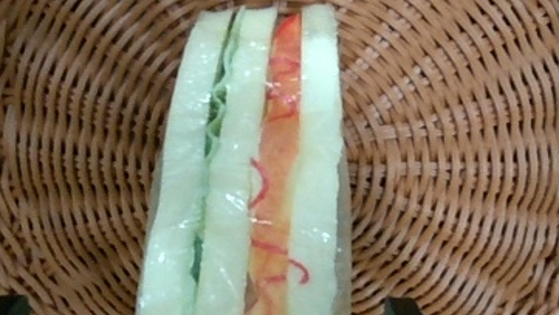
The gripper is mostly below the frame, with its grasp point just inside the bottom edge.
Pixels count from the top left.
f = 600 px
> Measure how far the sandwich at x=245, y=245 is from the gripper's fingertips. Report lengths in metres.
0.02 metres.
